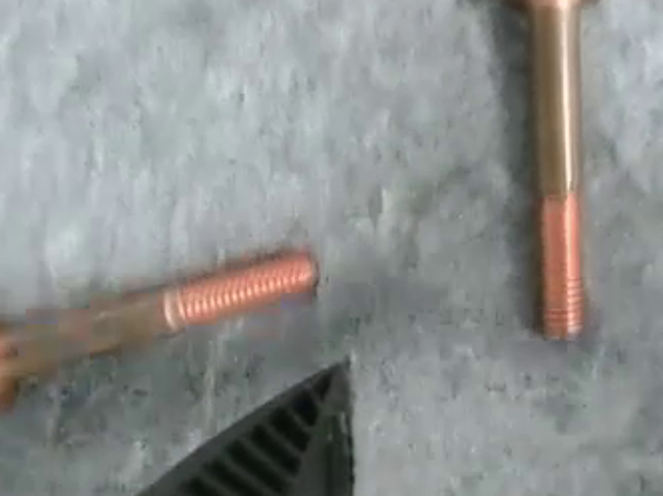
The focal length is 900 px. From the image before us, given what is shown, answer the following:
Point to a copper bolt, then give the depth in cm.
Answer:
(558, 134), 16.9 cm

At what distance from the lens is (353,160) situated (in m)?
0.183

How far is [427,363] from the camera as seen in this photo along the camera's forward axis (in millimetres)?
181

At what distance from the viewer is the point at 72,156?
190 millimetres

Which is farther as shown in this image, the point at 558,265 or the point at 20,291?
the point at 20,291

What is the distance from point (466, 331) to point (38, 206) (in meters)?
0.092

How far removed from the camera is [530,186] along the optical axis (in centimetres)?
17.8

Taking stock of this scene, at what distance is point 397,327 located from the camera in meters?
0.182

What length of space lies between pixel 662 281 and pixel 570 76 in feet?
0.147

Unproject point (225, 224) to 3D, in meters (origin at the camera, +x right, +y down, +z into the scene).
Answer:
(-0.021, -0.005, 0.186)

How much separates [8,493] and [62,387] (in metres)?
0.024

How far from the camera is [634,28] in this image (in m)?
0.175

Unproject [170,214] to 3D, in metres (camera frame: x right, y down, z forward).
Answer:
(-0.033, -0.007, 0.188)

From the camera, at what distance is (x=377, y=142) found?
182 mm

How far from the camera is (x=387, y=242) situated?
0.182 metres

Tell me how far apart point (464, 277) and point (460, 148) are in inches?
1.03
